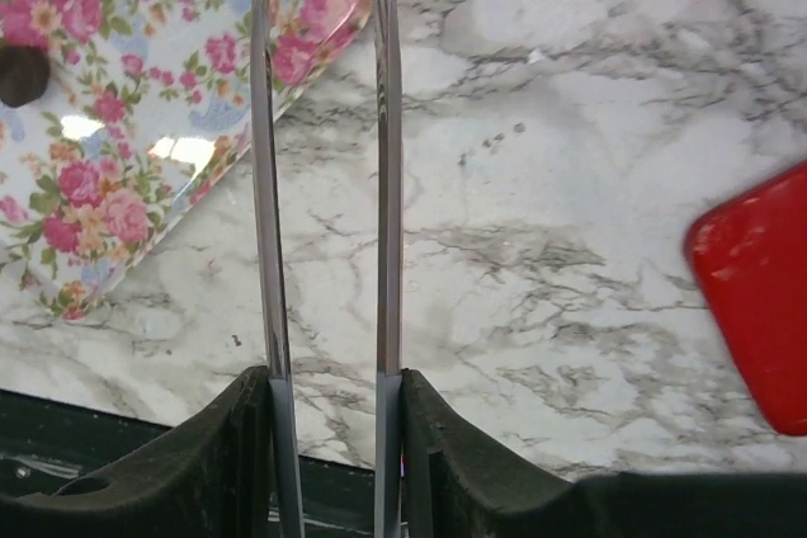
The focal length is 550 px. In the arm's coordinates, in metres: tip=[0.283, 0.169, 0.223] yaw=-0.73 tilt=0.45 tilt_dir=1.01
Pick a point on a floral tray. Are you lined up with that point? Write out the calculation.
Floral tray: at (60, 180)
Going straight down, the gripper lands at: (376, 198)
Gap right in the picture ≈ -0.199 m
Gap up in the picture ≈ 0.010 m
Picture right, in the arm's axes = (cos(yaw), sin(yaw)) = (cos(-0.73), sin(-0.73)) = (0.745, -0.667)
Picture up, in the arm's axes = (-sin(yaw), cos(yaw)) = (0.667, 0.745)
Move = gap right × picture right + gap up × picture up = -0.199 × (0.745, -0.667) + 0.010 × (0.667, 0.745) = (-0.142, 0.140) m
Target = tip + move = (0.283, 0.169) + (-0.142, 0.140) = (0.141, 0.309) m
Length of the move = √((-0.142)² + 0.140²) = 0.199 m
Lined up (within 0.02 m)? 0.199 ≥ 0.02, so no
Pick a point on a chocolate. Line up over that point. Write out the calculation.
Chocolate: at (19, 64)
Going straight down, the gripper lands at: (376, 198)
Gap right in the picture ≈ -0.193 m
Gap up in the picture ≈ 0.077 m
Picture right, in the arm's axes = (cos(yaw), sin(yaw)) = (cos(-0.73), sin(-0.73)) = (0.745, -0.667)
Picture up, in the arm's axes = (-sin(yaw), cos(yaw)) = (0.667, 0.745)
Move = gap right × picture right + gap up × picture up = -0.193 × (0.745, -0.667) + 0.077 × (0.667, 0.745) = (-0.092, 0.186) m
Target = tip + move = (0.283, 0.169) + (-0.092, 0.186) = (0.191, 0.355) m
Length of the move = √((-0.092)² + 0.186²) = 0.208 m
Lined up to begin with (within 0.02 m)? 0.208 ≥ 0.02, so no
